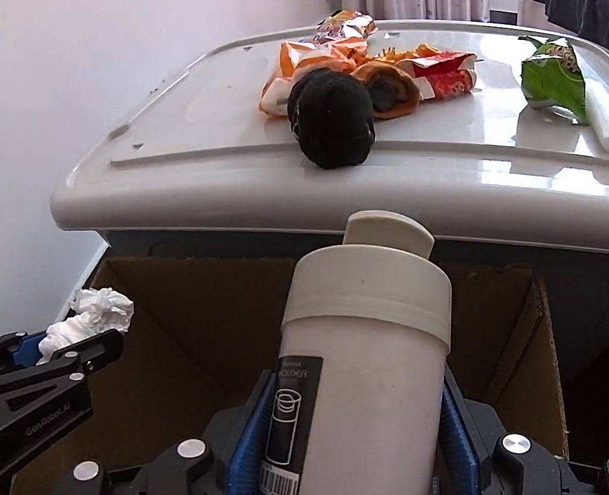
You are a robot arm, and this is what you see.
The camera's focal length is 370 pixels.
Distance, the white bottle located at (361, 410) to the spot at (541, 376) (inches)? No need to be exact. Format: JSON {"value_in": 6}
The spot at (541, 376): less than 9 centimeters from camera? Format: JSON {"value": false}
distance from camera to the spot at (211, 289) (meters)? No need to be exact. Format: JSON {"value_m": 0.30}
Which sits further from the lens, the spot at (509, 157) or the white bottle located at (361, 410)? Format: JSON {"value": "spot at (509, 157)"}
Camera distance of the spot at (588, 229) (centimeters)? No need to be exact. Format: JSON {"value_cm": 16}
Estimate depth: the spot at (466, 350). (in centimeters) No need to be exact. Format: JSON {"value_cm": 28}
